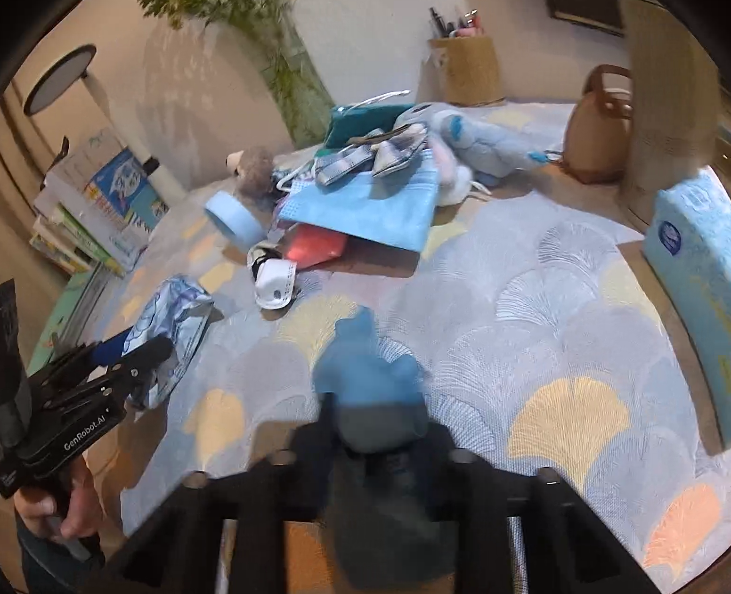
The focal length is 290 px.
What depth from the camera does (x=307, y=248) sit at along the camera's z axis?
186mm

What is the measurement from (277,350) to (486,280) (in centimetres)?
12.7

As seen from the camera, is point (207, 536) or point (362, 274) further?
point (362, 274)

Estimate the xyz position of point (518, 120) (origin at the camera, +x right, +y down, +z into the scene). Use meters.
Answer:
(0.180, -0.217, 0.265)

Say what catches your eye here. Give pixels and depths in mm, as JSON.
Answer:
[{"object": "blue cloth", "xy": [369, 370], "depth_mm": 112}, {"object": "counter", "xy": [529, 286], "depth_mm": 137}]

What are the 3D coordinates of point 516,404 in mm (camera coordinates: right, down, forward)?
(64, 44, 104)

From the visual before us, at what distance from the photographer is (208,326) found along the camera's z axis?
20.9 centimetres

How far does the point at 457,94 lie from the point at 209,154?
0.465 m

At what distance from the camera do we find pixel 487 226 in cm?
17.3

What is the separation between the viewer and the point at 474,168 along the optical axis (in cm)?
18.8

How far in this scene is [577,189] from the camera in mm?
168

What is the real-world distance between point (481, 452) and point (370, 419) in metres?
0.049

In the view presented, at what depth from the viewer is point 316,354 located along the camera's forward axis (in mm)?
156

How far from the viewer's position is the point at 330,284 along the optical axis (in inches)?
7.35

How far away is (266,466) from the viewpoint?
0.230 feet

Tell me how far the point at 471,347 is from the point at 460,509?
8.2 centimetres

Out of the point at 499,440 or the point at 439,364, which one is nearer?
the point at 499,440

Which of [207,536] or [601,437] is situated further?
[601,437]
